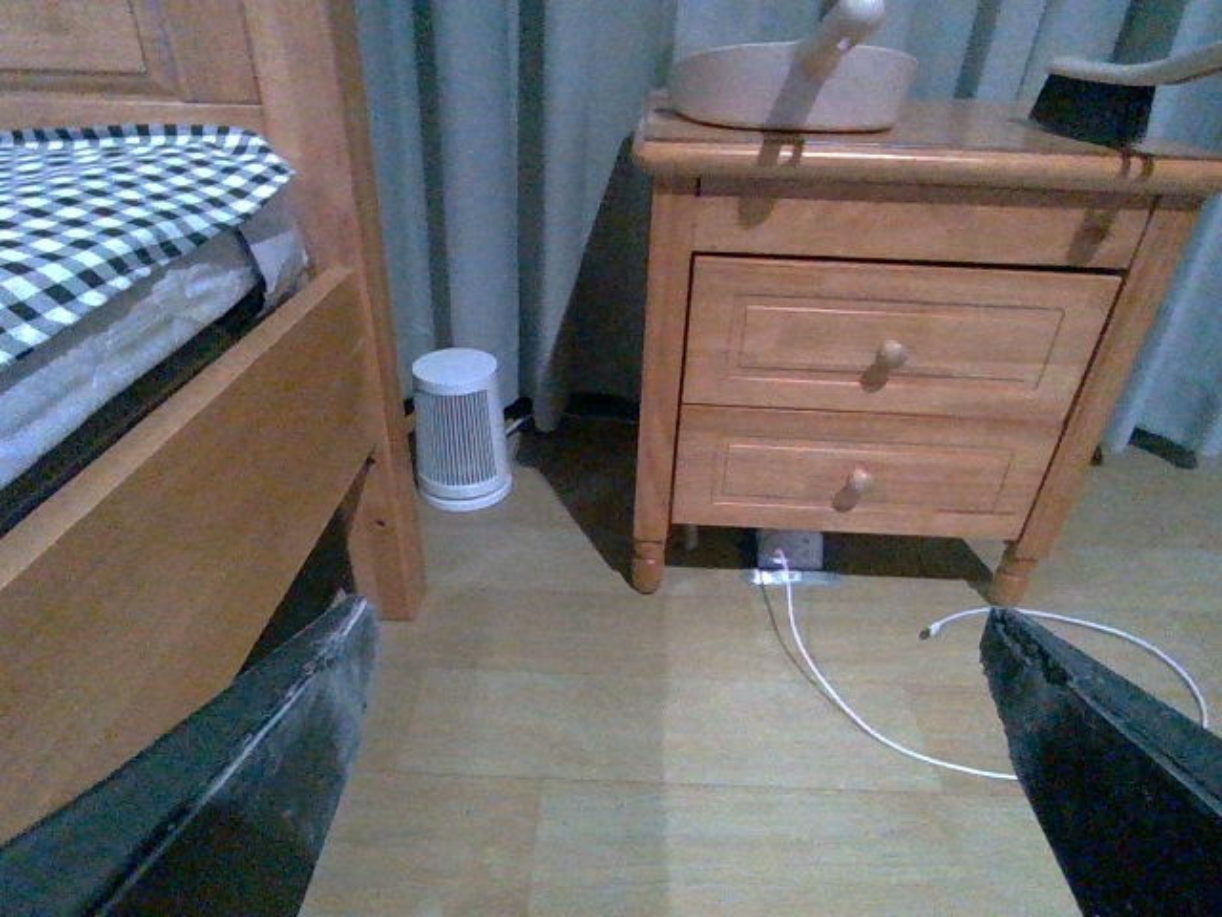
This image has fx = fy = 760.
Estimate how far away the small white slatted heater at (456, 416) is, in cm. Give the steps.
True size ≈ 21.1 cm
Edges: (447, 351), (469, 510)
Apparent size = sqrt((469 - 447)^2 + (510 - 351)^2) = 161 px
Depth = focal length * true size / apparent size = 760 * 21.1 / 161 = 99.6 cm
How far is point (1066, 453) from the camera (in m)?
0.76
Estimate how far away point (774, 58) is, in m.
0.65
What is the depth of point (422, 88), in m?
0.98
